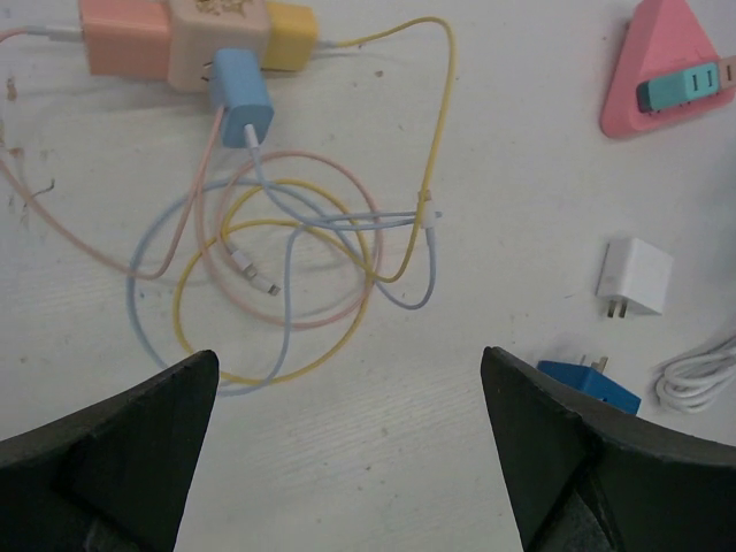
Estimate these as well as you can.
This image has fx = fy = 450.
<question>Of the two, the yellow plug near <290, 36> and the blue plug near <244, 104>, which one is farther back?</question>
<answer>the yellow plug</answer>
<question>Would the beige cube socket near <213, 40> be more than 200 millimetres from the camera in this shot?</question>
<answer>yes</answer>
<question>Depth of the salmon adapter near <121, 36> from the viewer?</question>
<answer>approximately 243 millimetres</answer>
<question>Please report the distance between the lens and pixel <561, 300>.</question>
<answer>approximately 401 millimetres</answer>
<question>Can you tell how far pixel <266, 523> is from the camera?</question>
<answer>approximately 312 millimetres</answer>
<question>please estimate depth for pixel <523, 419></question>
<answer>approximately 108 millimetres</answer>
<question>Tell me the distance between the salmon adapter near <121, 36> and pixel <561, 300>.</question>
<answer>approximately 377 millimetres</answer>
<question>Which of pixel <519, 484> and pixel <221, 491> is at the greater distance from the camera?</question>
<answer>pixel <221, 491></answer>
